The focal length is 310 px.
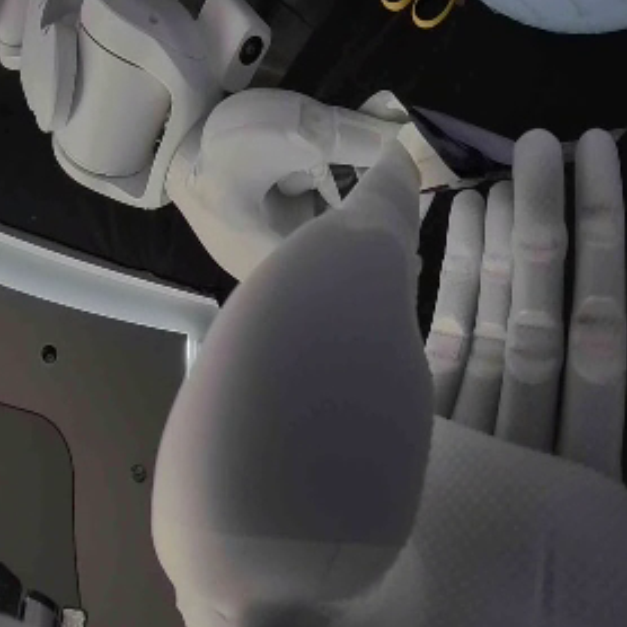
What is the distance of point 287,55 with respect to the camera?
1.051 metres

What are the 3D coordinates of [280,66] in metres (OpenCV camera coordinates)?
(-0.165, -0.782, 1.077)

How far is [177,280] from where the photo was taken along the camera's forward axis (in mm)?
1667

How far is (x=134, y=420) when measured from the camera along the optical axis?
4.051 feet

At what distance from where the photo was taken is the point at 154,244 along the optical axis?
145.7cm

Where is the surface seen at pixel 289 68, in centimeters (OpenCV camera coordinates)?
(-12.8, -78.4, 109.1)

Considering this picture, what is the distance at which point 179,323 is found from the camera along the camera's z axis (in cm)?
159.2

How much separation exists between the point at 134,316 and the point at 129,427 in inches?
17.62

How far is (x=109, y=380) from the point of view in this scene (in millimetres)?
1237

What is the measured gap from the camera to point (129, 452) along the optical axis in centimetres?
116.3

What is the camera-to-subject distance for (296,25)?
973 millimetres

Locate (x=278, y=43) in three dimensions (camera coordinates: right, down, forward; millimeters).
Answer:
(-174, -822, 1010)

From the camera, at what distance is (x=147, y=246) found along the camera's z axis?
145.4 centimetres
